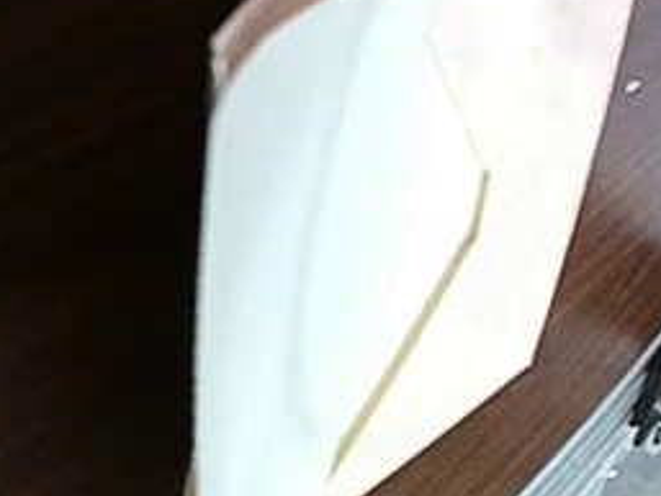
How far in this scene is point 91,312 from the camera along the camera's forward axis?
0.412ft

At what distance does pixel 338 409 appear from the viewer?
0.187 metres

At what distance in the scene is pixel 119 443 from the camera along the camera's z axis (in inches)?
5.69

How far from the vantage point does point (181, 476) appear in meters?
0.163

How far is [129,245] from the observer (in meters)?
0.126

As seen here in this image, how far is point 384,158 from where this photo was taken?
159mm

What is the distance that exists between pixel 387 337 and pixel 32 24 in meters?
0.121

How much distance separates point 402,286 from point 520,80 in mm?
55

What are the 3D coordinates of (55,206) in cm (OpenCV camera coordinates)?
(-3.7, -0.5, 11.2)

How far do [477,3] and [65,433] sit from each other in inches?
4.46

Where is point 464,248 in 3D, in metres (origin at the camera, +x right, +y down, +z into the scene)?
(0.032, 0.000, 0.209)

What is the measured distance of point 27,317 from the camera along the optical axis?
117 millimetres

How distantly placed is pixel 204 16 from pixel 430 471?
7.26 inches

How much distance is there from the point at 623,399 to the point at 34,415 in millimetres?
371

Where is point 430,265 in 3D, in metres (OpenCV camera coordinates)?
(0.023, 0.004, 0.199)

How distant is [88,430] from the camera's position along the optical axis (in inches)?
5.38

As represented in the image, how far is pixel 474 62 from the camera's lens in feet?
0.585
